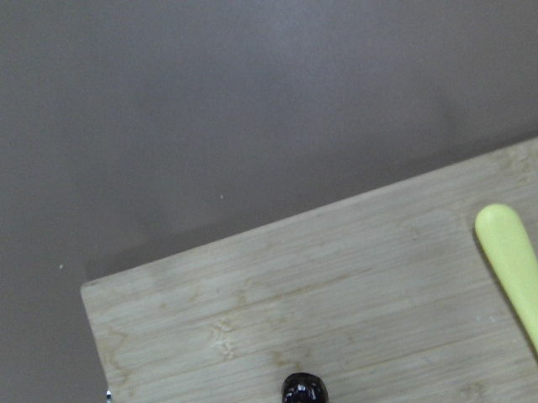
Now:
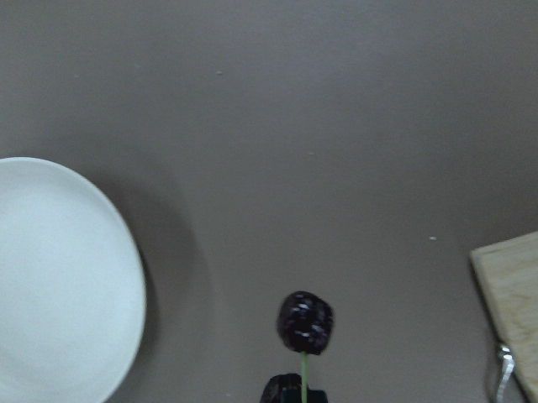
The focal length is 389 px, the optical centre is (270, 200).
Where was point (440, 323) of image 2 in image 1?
[50, 362]
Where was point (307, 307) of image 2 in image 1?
out of view
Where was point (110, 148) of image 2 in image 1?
out of view
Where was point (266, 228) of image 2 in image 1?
out of view
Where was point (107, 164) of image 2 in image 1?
out of view
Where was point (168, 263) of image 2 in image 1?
out of view
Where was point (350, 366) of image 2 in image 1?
out of view
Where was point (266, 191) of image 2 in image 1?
out of view
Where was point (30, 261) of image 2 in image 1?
out of view
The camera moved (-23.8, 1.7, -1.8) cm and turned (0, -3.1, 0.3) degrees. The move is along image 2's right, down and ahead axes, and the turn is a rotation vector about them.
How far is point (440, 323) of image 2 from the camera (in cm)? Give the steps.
Match in image 1: (50, 362)
Lens distortion: small
Without the rotation = (50, 362) rotated by (0, 3.1, -0.3) degrees = (78, 358)
Parallax in x = 78 - 440 = -362 px
Pixels from centre = 78 - 270 = -192 px
Depth = (focal length × move right - pixels from centre × move ahead) / parallax = (389 × (-23.8) - (-192) × (-1.8)) / (-362) = (-9258.2 - 345.6) / (-362) = -9603.8 / (-362) = 26.5 cm
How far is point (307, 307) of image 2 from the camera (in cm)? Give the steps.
Match in image 1: out of view, so can't triangulate
Depth by eye ≈ 16.4 cm
